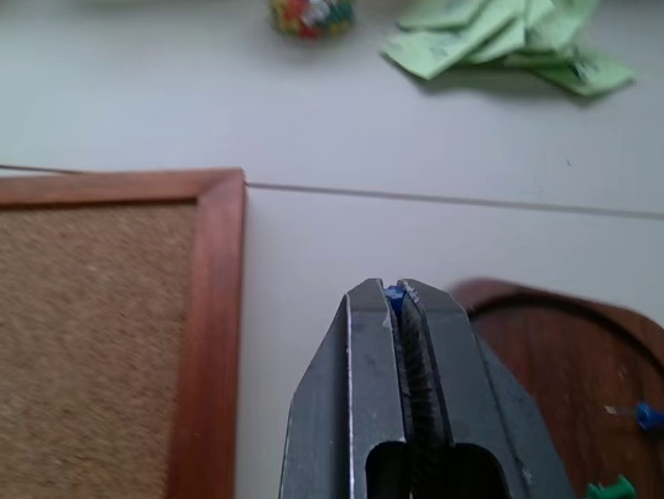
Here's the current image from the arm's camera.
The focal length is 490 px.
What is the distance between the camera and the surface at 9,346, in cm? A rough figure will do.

The camera is 17 centimeters from the surface at 9,346.

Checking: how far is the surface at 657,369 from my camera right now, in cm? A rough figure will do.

About 18 centimeters.

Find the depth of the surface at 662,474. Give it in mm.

Depth: 158 millimeters.

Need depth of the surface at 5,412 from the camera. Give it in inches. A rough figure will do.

Somewhere near 6 inches.

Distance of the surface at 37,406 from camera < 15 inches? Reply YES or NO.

YES

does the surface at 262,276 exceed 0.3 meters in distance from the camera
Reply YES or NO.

NO

